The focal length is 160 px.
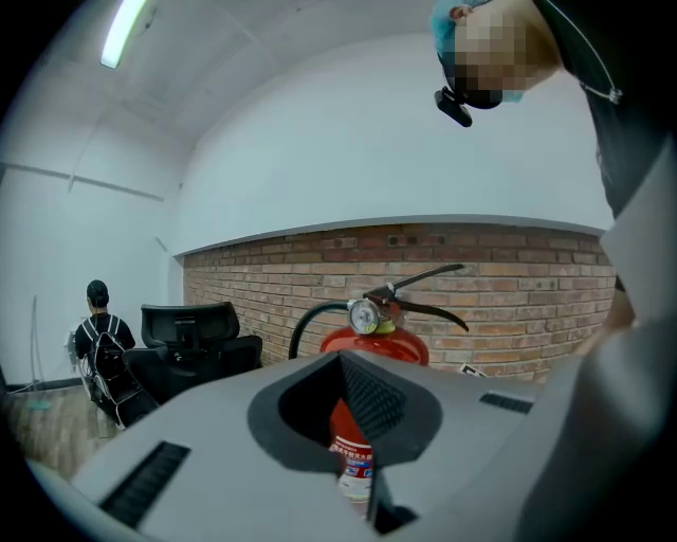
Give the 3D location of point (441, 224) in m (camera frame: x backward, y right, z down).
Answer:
(-0.557, 0.420, -0.188)

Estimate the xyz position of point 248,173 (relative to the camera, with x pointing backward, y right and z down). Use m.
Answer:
(-0.804, -0.536, -0.600)

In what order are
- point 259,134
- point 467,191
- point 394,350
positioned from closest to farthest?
point 394,350 → point 467,191 → point 259,134

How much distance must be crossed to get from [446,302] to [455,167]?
49.1 centimetres

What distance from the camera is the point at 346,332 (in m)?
0.18

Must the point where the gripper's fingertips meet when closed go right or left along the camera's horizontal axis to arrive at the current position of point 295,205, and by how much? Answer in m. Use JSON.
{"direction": "left", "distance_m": 0.186}

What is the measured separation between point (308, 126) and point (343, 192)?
0.48 meters

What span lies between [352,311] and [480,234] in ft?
2.19

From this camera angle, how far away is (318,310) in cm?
21.8

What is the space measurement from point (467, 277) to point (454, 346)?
27.6 centimetres

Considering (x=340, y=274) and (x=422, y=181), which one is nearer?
(x=422, y=181)

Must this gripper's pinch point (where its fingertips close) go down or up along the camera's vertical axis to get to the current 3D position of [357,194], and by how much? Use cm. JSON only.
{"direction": "up", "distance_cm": 33.8}

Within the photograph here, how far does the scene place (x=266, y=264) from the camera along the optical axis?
91.1 centimetres

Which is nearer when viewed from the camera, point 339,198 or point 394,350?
point 394,350

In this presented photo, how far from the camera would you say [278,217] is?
0.69m

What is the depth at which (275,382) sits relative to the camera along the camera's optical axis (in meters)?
0.07

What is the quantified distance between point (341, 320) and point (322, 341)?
0.505 feet

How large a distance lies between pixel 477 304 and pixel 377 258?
44.6 centimetres

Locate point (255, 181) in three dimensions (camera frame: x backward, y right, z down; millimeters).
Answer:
(-769, -455, -507)

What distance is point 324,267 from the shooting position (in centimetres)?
75.4

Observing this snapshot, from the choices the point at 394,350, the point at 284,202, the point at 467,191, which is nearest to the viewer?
the point at 394,350

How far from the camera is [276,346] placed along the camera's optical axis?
856 mm

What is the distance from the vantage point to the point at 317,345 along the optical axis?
0.75 m

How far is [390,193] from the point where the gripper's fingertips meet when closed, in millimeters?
539

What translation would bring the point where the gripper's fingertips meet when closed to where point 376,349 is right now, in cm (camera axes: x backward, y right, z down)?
(-3.7, 3.1, 2.4)

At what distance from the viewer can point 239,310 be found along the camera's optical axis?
3.299 ft

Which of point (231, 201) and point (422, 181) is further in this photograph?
point (231, 201)
